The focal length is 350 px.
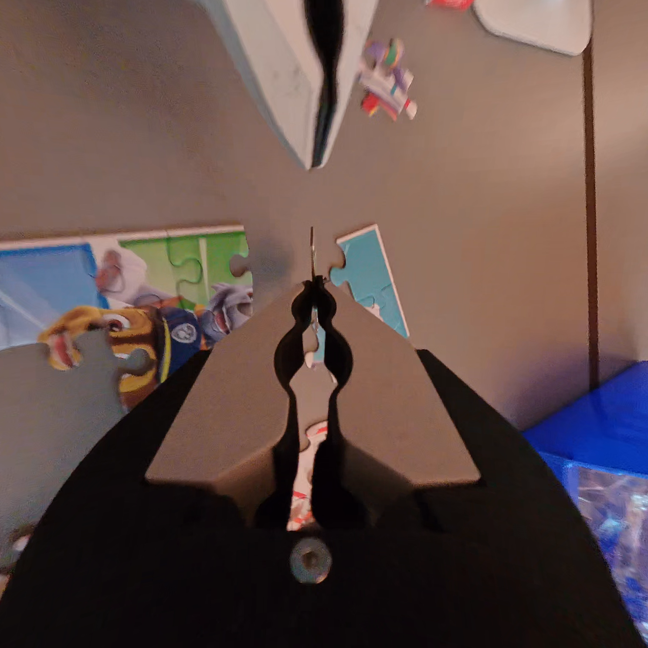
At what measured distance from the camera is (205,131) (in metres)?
0.163

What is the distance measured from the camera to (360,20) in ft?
0.294

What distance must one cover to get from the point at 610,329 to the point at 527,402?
16.3cm

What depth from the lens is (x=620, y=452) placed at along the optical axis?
255mm

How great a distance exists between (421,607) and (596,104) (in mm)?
464

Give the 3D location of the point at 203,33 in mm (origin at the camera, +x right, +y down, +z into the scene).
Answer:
(-57, -136, 160)

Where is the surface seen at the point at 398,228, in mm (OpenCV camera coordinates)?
(48, -63, 228)

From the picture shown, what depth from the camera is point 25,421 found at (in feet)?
0.444

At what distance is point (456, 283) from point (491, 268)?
0.043 metres

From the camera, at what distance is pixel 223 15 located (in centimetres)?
7.8

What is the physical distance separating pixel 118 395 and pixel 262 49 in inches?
5.55

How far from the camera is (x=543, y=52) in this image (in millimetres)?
297

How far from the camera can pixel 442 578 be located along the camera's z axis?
4.9 cm

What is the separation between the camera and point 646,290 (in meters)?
0.434

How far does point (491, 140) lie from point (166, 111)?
0.770 feet

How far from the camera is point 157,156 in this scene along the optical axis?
0.154 m

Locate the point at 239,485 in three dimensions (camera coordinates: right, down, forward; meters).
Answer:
(-0.016, 0.030, 0.066)

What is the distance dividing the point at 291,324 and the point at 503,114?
0.280 m
